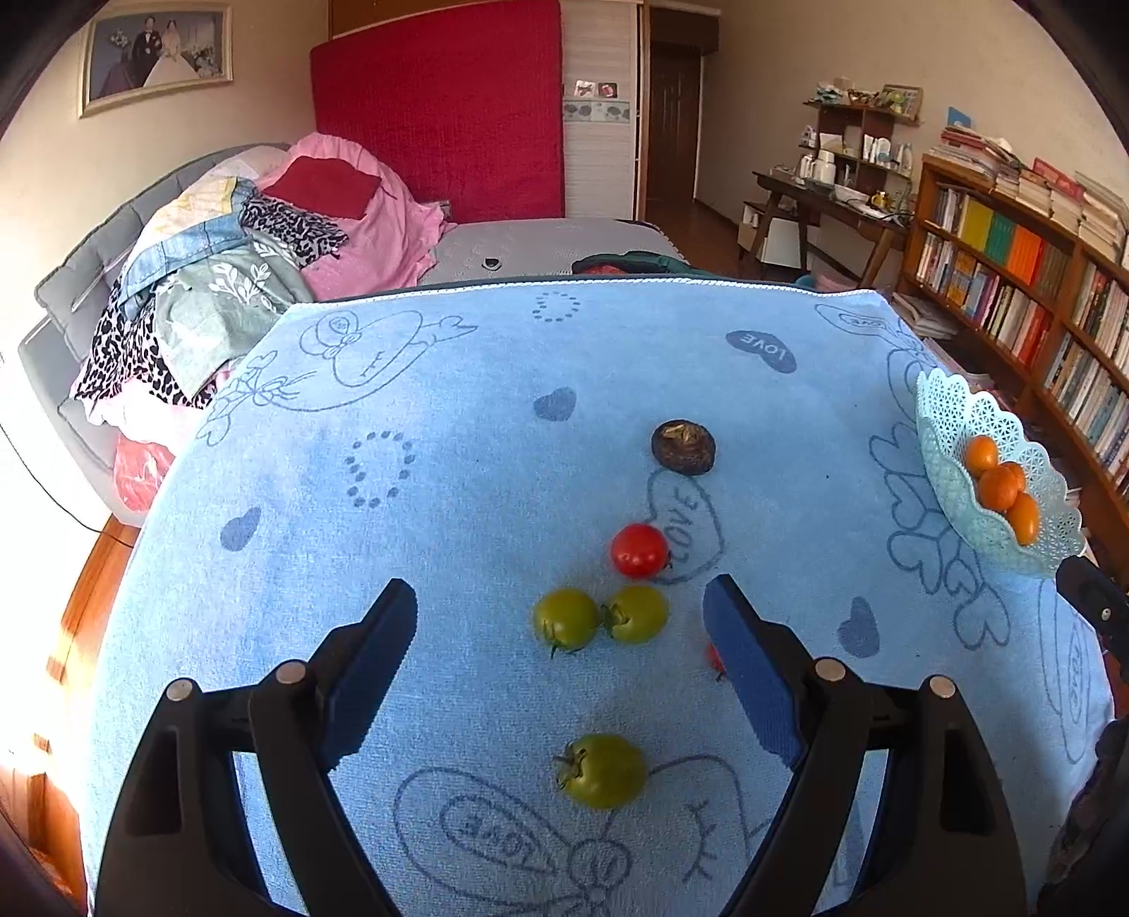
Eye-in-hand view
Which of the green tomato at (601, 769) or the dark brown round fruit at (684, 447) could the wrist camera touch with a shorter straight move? the green tomato
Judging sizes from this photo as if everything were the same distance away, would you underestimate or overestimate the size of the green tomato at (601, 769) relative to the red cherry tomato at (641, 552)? overestimate
